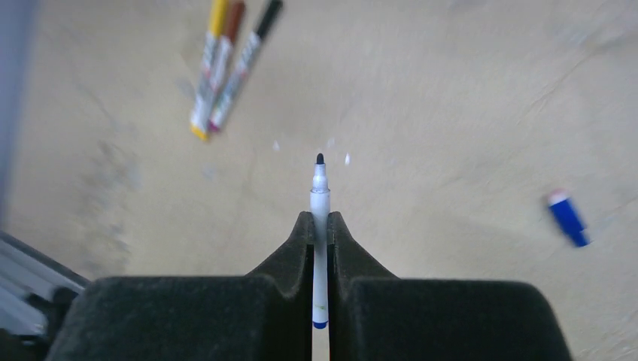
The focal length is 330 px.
Report the depth value at the thin white pen at [320, 197]. (in m) Round it.
0.13 m
What is the distance between the loose blue pen cap at [568, 219] and the thin white pen at [320, 197], measured point to point? (in m) Round it.
0.19 m
Find the depth of the spot at pixel [391, 303]. (in m) Round it.
0.03 m
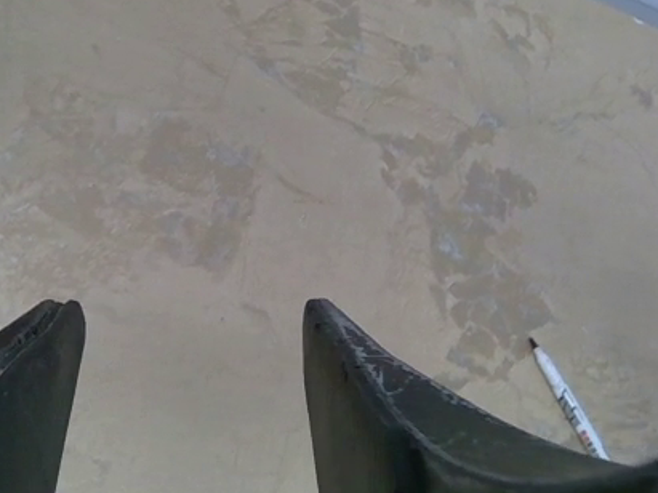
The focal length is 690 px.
Report the depth value at the spot at pixel [471, 148]. (in m) Round it.
0.49 m
What is the distance between the lone pen at [561, 394] and the spot at pixel [264, 440], measured point to point? (in m) Round it.
0.21 m
Find the depth of the lone pen at [561, 394]. (in m) Round it.
0.49 m
